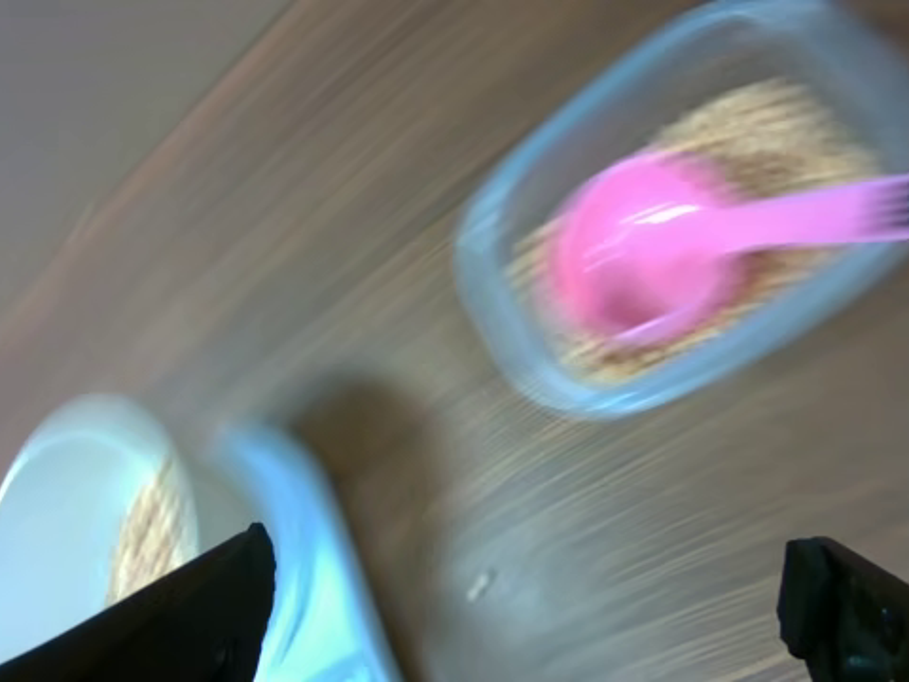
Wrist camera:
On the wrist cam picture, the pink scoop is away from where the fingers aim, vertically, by 1 cm up.
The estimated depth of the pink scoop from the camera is 24 cm.
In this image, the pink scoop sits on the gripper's right.
